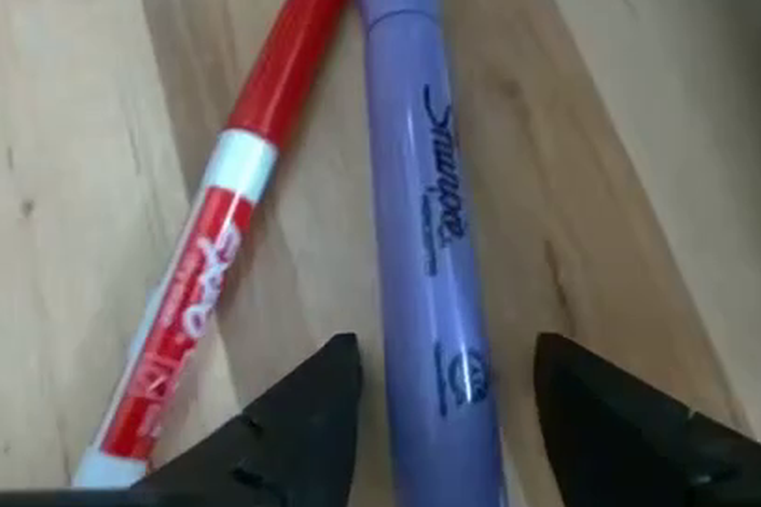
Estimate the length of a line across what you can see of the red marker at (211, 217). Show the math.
Physical size ≈ 1.0 cm
Edge pixels: (192, 209), (247, 232)
Size in the image = √((247 − 192)² + (232 − 209)²) = 60 px
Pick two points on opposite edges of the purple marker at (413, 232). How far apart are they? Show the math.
Physical size ≈ 1.4 cm
Edge pixels: (378, 235), (469, 228)
Size in the image = √((469 − 378)² + (235 − 228)²) = 91 px
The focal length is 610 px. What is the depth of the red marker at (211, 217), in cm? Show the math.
Distance = focal length × physical size / size in the image = 610 × 1.0 / 60 = 10.2 cm
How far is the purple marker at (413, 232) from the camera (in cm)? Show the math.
Distance = focal length × physical size / size in the image = 610 × 1.4 / 91 = 9.4 cm
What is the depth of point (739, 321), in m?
0.110
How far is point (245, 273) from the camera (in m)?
0.109
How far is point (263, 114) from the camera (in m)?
0.107
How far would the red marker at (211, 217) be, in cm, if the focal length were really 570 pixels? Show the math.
Distance = focal length × physical size / size in the image = 570 × 1.0 / 60 = 9.5 cm
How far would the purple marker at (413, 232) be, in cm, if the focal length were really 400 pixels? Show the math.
Distance = focal length × physical size / size in the image = 400 × 1.4 / 91 = 6.2 cm
